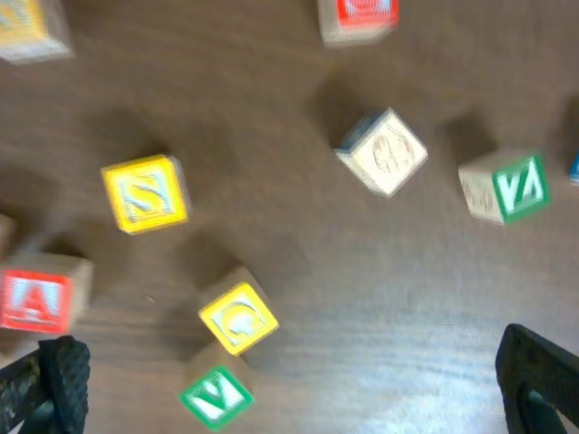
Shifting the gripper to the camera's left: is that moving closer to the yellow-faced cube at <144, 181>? Yes
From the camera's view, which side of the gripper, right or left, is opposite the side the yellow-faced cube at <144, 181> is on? Right
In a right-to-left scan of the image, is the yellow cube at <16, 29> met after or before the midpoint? After
